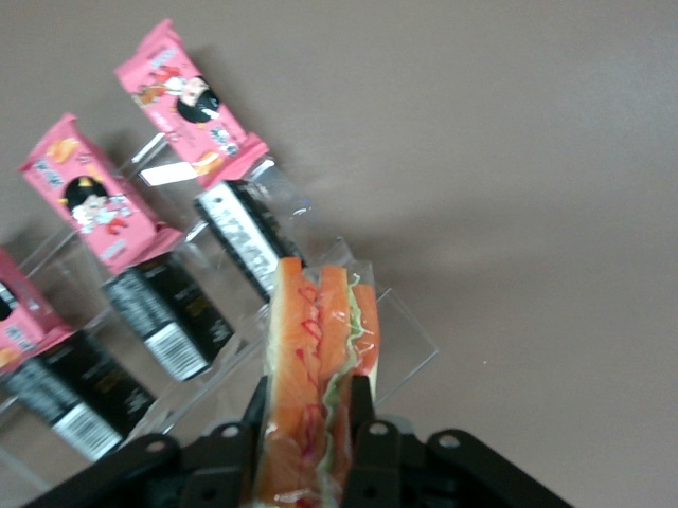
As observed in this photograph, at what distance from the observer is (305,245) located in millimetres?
370

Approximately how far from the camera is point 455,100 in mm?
361

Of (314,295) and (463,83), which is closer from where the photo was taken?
(314,295)

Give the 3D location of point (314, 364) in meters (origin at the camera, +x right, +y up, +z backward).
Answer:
(-0.011, -0.039, -0.146)

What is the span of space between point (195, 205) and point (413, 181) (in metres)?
0.208

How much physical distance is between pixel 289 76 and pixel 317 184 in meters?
0.096

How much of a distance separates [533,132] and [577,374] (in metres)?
0.238

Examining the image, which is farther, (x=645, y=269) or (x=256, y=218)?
(x=645, y=269)

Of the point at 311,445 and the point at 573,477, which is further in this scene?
the point at 573,477

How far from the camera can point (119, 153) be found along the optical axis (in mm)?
353

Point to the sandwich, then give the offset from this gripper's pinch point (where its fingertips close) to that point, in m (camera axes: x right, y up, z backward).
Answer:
(316, 372), offset (0.000, 0.012, 0.011)

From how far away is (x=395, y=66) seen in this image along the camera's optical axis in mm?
355

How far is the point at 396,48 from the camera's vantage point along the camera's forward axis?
0.353 meters

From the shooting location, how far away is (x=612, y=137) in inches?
14.60

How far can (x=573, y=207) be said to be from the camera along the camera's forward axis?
0.378m

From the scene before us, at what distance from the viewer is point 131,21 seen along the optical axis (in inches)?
13.44

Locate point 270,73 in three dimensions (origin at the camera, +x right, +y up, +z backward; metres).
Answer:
(-0.063, 0.157, -0.351)

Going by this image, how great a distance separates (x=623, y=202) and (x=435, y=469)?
382 millimetres
